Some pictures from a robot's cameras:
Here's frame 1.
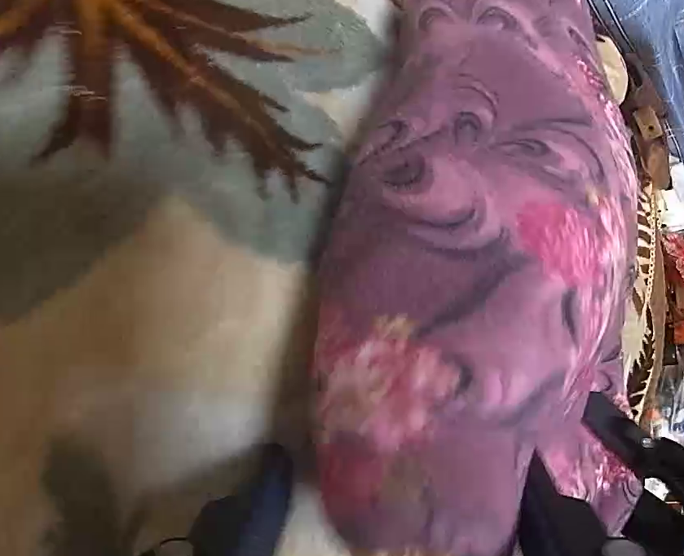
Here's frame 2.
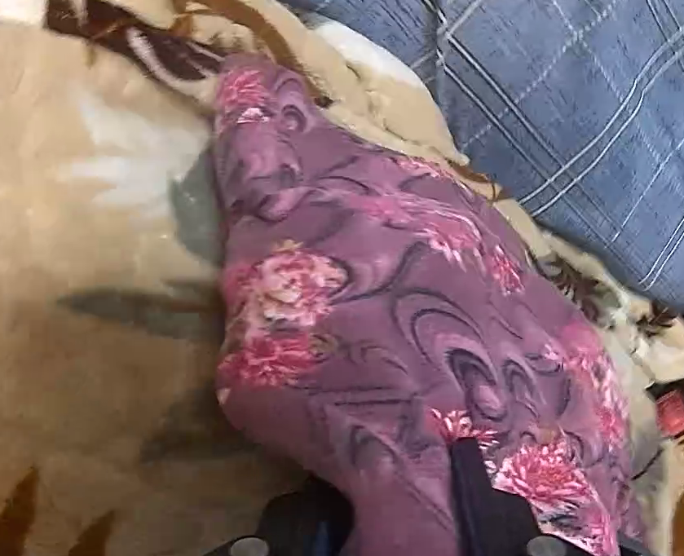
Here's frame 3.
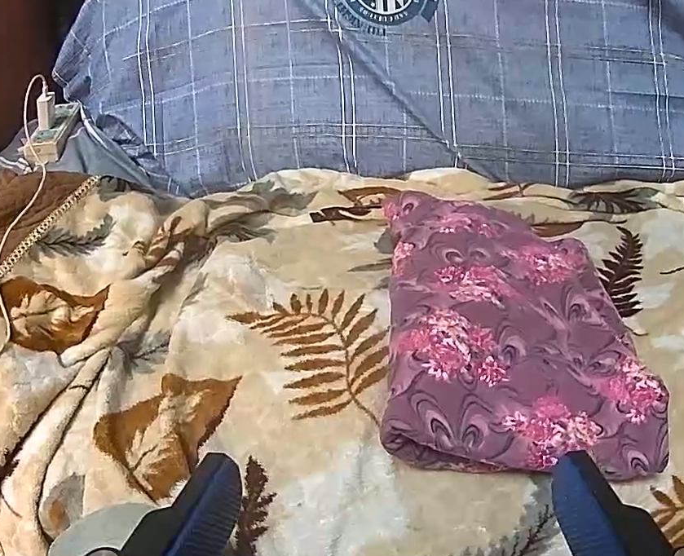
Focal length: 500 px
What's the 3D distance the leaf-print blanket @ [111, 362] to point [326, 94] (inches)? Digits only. 17.4
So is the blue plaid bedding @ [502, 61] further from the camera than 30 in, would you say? No
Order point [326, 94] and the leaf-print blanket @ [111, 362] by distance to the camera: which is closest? leaf-print blanket @ [111, 362]
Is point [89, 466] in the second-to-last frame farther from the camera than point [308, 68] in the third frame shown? No
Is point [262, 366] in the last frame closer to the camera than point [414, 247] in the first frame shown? No
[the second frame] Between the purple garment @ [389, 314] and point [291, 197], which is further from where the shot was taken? point [291, 197]
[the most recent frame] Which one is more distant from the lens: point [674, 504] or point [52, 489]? point [52, 489]
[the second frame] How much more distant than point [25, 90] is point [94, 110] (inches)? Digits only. 0.8
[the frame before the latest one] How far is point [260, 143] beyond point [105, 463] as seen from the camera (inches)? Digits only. 1.8
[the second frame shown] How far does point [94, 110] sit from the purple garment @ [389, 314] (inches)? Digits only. 4.5
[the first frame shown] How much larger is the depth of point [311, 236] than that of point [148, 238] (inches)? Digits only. 1.4
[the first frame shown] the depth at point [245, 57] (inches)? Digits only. 4.8
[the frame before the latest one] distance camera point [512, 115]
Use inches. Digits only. 12.0
